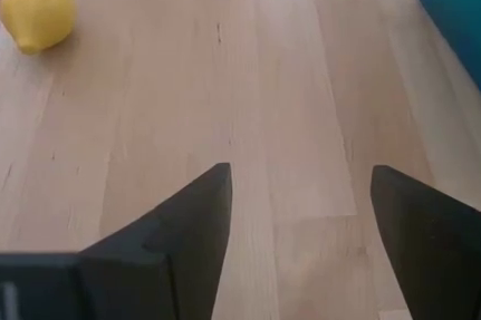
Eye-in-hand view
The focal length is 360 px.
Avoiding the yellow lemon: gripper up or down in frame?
down
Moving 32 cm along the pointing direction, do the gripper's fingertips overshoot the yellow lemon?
Yes.
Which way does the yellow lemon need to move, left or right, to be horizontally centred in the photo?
right
